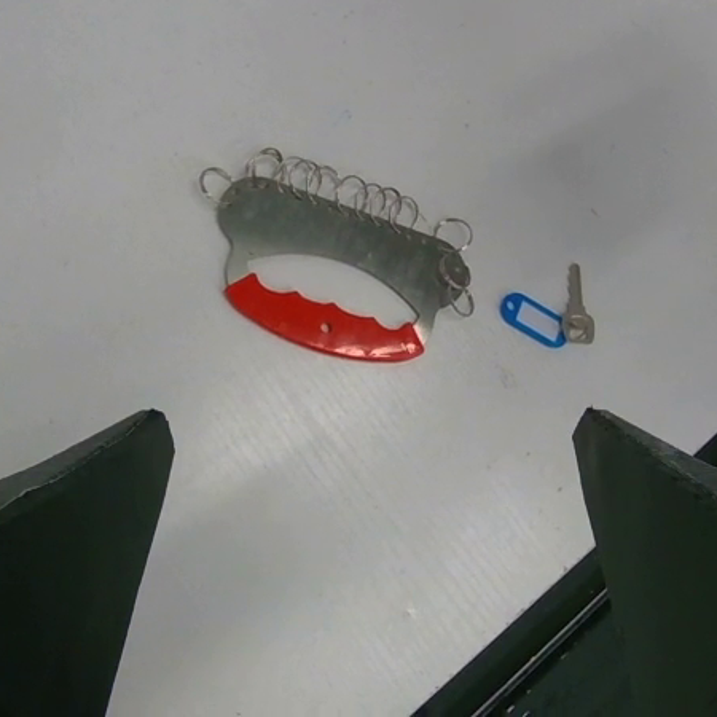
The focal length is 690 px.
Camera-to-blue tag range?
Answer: 43.1 cm
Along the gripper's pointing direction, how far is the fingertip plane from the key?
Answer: 20.8 cm
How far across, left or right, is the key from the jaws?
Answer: right: 12.5 cm
